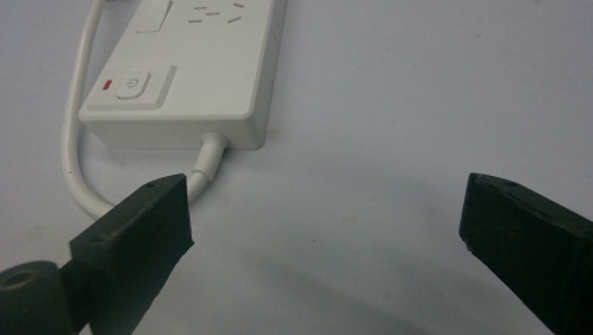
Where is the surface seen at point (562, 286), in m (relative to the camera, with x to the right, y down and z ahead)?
(0.056, 0.025, 0.063)

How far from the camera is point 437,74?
168 mm

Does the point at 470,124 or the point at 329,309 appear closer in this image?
the point at 329,309

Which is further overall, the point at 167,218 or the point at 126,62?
the point at 126,62

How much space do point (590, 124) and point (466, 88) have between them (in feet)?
0.184

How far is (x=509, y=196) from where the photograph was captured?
0.075m

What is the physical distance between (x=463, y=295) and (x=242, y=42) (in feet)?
0.499

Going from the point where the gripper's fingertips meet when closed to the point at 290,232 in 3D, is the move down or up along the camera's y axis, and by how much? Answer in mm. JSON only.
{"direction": "down", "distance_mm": 21}

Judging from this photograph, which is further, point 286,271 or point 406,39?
point 406,39

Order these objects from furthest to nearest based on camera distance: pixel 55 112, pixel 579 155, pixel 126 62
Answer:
pixel 55 112 > pixel 126 62 > pixel 579 155

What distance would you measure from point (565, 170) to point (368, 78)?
10.1cm

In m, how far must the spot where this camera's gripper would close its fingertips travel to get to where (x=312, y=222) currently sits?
0.025

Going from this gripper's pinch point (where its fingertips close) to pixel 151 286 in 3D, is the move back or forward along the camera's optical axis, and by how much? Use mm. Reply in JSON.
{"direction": "back", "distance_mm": 41}

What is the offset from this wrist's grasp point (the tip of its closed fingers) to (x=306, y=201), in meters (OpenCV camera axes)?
(-0.004, 0.009, 0.024)

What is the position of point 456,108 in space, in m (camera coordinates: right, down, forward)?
(0.082, -0.030, 0.155)

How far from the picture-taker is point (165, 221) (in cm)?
7.6

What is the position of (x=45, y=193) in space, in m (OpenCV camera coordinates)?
(-0.126, 0.013, 0.152)

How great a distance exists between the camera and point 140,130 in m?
0.147

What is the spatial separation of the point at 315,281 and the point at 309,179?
4.5 cm

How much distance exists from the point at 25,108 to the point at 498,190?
0.248 meters

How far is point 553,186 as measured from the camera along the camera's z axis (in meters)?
0.129

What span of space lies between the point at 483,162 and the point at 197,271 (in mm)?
134

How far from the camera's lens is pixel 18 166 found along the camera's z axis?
162 millimetres

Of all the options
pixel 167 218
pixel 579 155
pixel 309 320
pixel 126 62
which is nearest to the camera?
pixel 167 218

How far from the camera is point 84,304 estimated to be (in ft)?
0.191

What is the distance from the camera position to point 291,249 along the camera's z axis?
12.5cm

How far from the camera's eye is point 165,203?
0.250 ft
